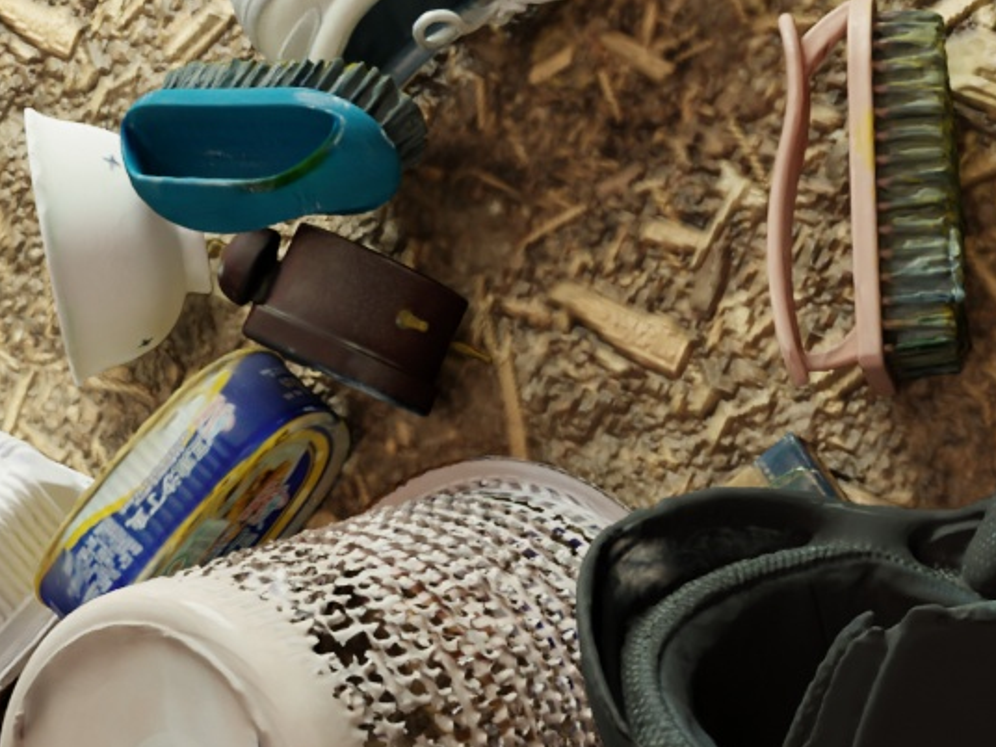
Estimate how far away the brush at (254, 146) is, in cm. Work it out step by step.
Opposite edges: (122, 156), (425, 131)
Physical span parallel to the image plane ≈ 12.0 cm
Span in pixels = √((425 - 122)² + (156 - 131)²) = 304 px
Focal length ≈ 1710 px
Distance = focal length · physical span / span in pixels = 1710 · 12.0 / 304 = 67.5 cm
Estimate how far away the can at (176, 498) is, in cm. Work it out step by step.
Opposite edges: (301, 375), (59, 617)
Physical span parallel to the image plane ≈ 14.6 cm
Span in pixels = √((301 - 59)² + (617 - 375)²) = 342 px
Distance = focal length · physical span / span in pixels = 1710 · 14.6 / 342 = 73.0 cm
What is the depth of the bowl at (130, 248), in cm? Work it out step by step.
Opposite edges: (29, 109), (87, 380)
Physical span parallel to the image plane ≈ 12.2 cm
Span in pixels = √((87 - 29)² + (380 - 109)²) = 277 px
Distance = focal length · physical span / span in pixels = 1710 · 12.2 / 277 = 75.3 cm
